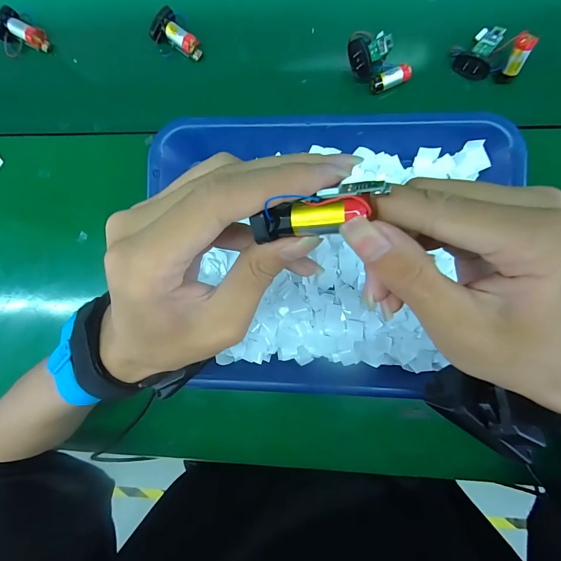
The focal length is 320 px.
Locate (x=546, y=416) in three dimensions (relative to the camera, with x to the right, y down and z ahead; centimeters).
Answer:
(13.6, 6.9, 16.4)

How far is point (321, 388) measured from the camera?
316 mm

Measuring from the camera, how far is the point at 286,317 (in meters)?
0.306

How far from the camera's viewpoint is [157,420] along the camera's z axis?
0.327 m

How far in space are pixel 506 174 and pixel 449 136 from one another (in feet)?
0.198

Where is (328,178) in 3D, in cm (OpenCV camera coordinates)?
(1.8, -3.7, 11.6)

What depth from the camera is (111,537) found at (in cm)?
23.5

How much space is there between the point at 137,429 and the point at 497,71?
19.32 inches

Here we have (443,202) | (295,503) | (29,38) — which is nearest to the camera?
(443,202)

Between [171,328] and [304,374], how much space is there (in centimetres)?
20.3

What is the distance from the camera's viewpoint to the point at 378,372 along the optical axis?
0.998ft

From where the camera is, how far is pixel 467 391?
18.4 centimetres

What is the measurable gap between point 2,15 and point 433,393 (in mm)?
534

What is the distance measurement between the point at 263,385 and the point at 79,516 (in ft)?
0.558

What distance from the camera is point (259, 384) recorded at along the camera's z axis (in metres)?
0.312

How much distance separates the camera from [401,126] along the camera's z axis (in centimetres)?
29.2

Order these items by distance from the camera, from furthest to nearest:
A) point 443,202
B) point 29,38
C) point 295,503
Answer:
1. point 29,38
2. point 295,503
3. point 443,202

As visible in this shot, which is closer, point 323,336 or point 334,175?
point 334,175

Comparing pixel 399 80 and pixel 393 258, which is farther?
pixel 399 80

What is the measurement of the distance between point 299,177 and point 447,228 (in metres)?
0.055

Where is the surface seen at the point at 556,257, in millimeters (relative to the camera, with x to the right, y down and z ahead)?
(90, -8, 105)

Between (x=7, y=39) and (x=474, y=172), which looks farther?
(x=7, y=39)

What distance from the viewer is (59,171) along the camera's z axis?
35.5 centimetres
